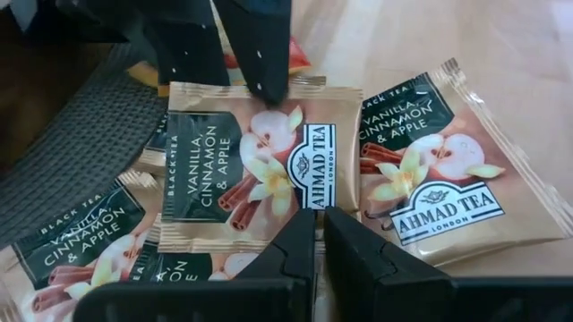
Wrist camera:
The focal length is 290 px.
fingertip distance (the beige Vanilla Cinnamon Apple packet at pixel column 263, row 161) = 2.8 centimetres
